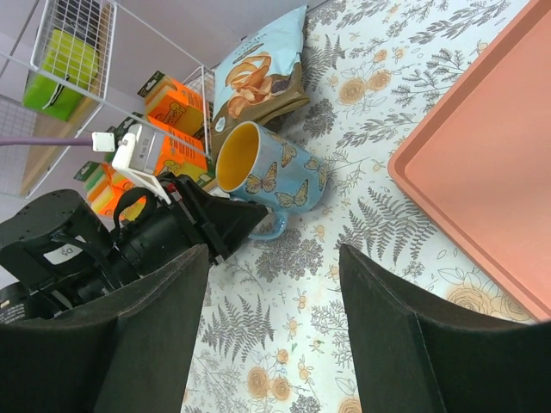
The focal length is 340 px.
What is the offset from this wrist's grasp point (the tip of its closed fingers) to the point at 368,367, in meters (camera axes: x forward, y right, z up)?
(-0.046, 0.030, -0.029)

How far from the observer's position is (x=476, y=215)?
1.062ft

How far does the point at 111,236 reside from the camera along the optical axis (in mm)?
315

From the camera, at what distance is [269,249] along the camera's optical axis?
0.507 m

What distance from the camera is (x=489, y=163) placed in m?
0.328

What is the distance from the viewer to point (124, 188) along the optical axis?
2.034ft

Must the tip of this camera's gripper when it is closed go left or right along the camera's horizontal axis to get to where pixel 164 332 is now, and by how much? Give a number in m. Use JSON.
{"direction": "left", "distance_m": 0.029}

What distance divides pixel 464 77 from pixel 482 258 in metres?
0.183

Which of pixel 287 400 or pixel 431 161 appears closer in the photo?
pixel 431 161

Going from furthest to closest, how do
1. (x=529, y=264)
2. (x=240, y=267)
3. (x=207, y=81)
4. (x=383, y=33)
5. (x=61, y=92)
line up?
(x=207, y=81), (x=240, y=267), (x=383, y=33), (x=61, y=92), (x=529, y=264)

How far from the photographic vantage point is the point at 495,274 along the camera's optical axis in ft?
0.930

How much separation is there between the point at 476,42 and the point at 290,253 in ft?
1.113

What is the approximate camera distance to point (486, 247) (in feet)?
1.016

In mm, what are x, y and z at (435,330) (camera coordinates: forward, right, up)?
(61, 29, -22)

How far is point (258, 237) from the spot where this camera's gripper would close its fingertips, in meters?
0.345

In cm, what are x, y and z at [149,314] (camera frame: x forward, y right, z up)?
(8.3, -3.1, -2.6)

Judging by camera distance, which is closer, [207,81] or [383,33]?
[383,33]

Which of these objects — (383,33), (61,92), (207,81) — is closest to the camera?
(61,92)

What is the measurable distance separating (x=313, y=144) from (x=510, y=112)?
0.800ft

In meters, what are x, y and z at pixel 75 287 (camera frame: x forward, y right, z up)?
(0.297, -0.178, -0.069)

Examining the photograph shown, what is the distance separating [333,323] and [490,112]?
0.944ft

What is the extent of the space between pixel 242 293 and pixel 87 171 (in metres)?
0.381

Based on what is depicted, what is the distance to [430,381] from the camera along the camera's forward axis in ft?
0.205

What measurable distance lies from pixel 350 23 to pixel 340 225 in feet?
1.025

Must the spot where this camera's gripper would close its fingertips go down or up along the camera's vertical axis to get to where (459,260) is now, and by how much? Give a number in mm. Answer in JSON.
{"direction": "down", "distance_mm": 31}

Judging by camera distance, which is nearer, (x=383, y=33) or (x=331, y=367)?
(x=331, y=367)

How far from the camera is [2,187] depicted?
2.231 ft
